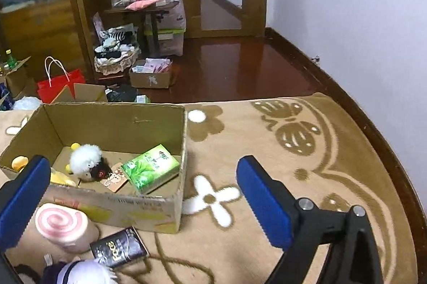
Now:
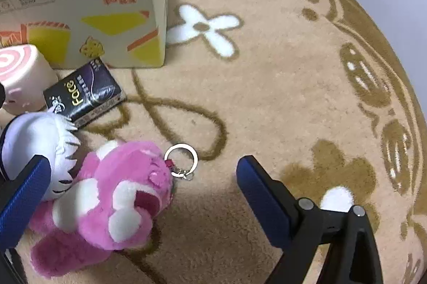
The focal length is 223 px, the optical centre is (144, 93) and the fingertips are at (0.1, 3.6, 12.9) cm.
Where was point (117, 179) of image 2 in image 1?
out of view
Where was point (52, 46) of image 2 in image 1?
[98, 214]
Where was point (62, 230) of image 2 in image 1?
out of view
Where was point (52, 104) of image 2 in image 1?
[97, 255]
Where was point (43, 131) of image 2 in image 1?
[96, 279]
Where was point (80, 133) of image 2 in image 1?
[117, 275]
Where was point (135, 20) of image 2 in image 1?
[161, 217]
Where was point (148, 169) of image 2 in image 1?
out of view
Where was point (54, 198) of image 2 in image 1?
out of view
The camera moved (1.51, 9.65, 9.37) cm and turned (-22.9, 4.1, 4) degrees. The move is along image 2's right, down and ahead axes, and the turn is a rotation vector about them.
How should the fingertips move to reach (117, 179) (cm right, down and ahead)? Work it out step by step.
Match in image 1: out of view, so can't triangulate
Estimated depth ≈ 11.8 cm
Right of the camera ≈ -1.5 cm
Down from the camera ≈ 4.9 cm
Offset = (right, down, depth) − fingertips = (-1.5, 4.9, 11.8) − (0.1, 3.6, 12.9) = (-1.6, 1.3, -1.1) cm
If I closed now, would that point be between the fingertips? yes
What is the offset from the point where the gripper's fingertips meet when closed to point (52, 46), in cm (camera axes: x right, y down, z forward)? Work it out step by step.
Match in image 1: (98, 214)
Lens distortion: too large to triangulate
Estimated depth ≈ 19.7 cm
Right of the camera ≈ -8.7 cm
Down from the camera ≈ -4.4 cm
Offset = (right, down, depth) − fingertips = (-8.7, -4.4, 19.7) − (0.1, 3.6, 12.9) = (-8.8, -8.0, 6.8) cm
If I closed now, would that point be between the fingertips? no
